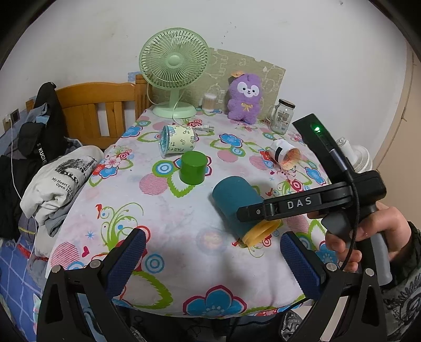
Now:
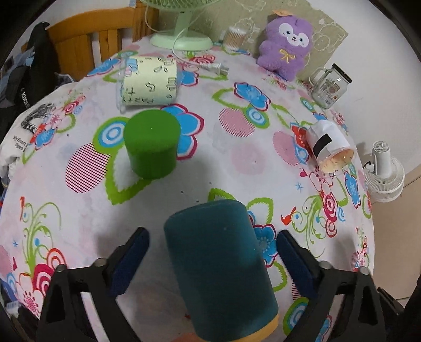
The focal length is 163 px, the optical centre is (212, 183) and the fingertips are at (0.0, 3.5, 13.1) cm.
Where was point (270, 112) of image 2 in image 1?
[244, 147]
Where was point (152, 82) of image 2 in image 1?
[183, 139]
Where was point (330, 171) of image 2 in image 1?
[291, 168]
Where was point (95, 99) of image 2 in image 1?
[140, 151]
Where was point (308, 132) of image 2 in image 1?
[269, 151]
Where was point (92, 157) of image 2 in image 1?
[156, 179]
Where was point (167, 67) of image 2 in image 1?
[188, 130]
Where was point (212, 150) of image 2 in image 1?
[219, 170]
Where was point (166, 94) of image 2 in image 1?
[190, 145]
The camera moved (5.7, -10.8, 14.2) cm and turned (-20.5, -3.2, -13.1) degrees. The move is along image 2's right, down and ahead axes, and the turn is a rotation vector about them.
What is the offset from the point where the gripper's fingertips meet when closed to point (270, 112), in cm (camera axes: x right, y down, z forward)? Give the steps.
In image 1: (244, 147)
Lens distortion: too large to triangulate
Depth by eye ≈ 25.0 cm
Right of the camera ≈ 10.1 cm
Down from the camera ≈ -12.4 cm
From the fingertips = (right, down, depth) - fingertips = (10.1, -12.4, 25.0) - (0.0, 3.5, 13.1) = (10.1, -15.9, 11.9) cm
Between the fingers? no
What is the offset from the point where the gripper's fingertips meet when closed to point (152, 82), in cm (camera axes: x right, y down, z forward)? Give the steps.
In image 1: (183, 139)
Lens distortion: too large to triangulate
Depth by eye ≈ 14.2 cm
Right of the camera ≈ -6.5 cm
Down from the camera ≈ -10.9 cm
From the fingertips = (right, down, depth) - fingertips = (-6.5, -10.9, 14.2) - (0.0, 3.5, 13.1) = (-6.5, -14.4, 1.1) cm
Between the fingers? no
